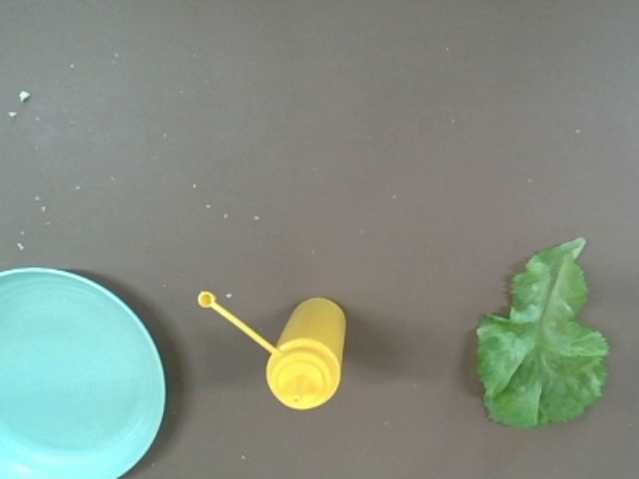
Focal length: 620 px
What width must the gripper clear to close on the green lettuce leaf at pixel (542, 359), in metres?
0.096 m or so.
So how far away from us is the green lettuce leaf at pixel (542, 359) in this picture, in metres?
That's 0.533 m.
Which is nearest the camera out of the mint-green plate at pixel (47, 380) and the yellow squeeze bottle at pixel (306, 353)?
Pretty sure it's the yellow squeeze bottle.
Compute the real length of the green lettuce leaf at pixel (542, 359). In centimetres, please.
I'd guess 13.8 cm.
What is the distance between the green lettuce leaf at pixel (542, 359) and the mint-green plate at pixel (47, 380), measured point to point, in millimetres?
430 mm or so.
